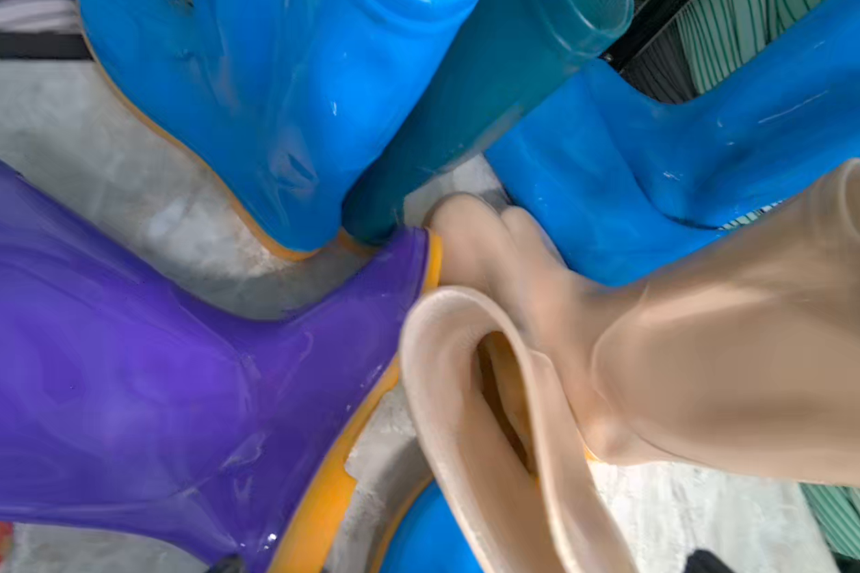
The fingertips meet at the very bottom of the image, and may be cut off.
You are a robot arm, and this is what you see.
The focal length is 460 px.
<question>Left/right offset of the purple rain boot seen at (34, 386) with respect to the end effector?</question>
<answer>23.1 centimetres to the left</answer>
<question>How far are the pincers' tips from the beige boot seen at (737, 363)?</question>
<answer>approximately 24.0 centimetres</answer>
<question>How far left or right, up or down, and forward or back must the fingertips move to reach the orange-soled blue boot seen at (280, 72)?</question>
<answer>8.5 centimetres to the left, 8.2 centimetres up, 17.2 centimetres forward</answer>
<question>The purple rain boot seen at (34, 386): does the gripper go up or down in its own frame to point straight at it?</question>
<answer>down</answer>
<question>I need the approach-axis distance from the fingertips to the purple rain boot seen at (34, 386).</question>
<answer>approximately 13.9 centimetres</answer>
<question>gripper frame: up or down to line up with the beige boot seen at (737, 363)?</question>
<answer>down</answer>
